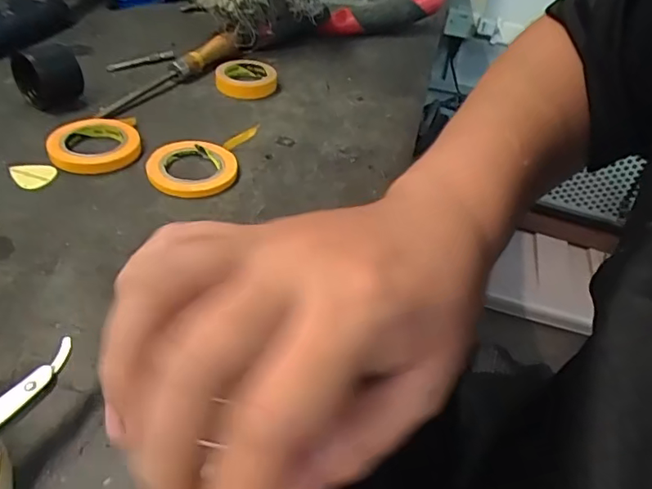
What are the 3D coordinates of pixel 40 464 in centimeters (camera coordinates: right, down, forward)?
(-11.2, 8.6, 20.7)

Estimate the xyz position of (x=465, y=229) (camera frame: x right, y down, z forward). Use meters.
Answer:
(0.058, -0.006, 0.217)

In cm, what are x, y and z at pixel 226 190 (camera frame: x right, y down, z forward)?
(-6.6, -3.6, 34.7)

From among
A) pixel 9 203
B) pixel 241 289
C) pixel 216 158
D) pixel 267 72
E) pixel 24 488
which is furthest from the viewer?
pixel 267 72

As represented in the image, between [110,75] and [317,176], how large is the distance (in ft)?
0.755

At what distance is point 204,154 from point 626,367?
0.938 feet

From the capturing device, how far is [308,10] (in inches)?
19.60

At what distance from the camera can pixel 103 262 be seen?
28.9 centimetres

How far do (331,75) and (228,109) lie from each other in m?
0.109

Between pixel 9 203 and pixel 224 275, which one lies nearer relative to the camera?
pixel 224 275

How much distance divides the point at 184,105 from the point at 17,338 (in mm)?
238

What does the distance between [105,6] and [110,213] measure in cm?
37.0

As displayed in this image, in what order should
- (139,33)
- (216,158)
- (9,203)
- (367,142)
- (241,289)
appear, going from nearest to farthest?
(241,289) → (9,203) → (216,158) → (367,142) → (139,33)

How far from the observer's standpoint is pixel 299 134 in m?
0.408

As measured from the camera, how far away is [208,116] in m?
0.423

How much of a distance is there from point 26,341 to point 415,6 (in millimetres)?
523

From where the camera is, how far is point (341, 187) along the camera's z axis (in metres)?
0.364

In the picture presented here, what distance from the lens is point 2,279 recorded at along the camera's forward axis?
0.272 m

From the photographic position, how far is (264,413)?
0.144 metres

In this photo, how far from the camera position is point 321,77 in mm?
480

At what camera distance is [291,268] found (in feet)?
0.553

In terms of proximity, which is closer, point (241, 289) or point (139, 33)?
point (241, 289)

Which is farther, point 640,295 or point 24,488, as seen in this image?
point 640,295
